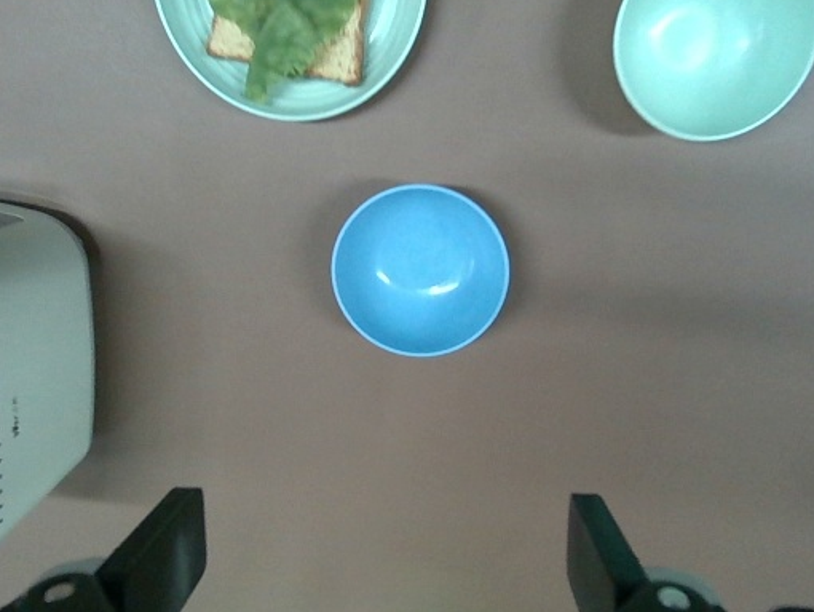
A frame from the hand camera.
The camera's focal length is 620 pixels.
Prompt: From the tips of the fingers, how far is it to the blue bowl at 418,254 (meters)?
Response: around 0.357 m

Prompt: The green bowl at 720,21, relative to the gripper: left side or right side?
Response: right

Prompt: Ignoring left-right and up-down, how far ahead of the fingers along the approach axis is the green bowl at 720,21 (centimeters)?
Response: around 30.1 cm

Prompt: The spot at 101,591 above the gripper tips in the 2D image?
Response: no

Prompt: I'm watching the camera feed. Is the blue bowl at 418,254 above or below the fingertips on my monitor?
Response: above

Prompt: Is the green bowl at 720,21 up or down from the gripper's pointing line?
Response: up

